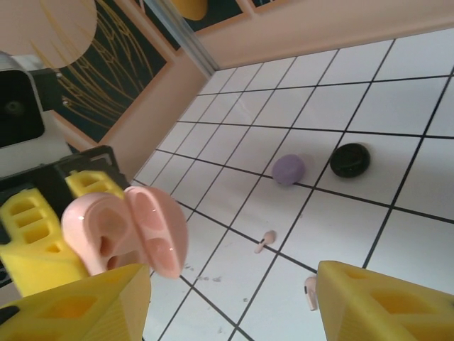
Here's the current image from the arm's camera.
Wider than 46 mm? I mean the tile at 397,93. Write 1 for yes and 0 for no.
1

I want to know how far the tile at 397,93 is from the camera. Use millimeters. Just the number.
389

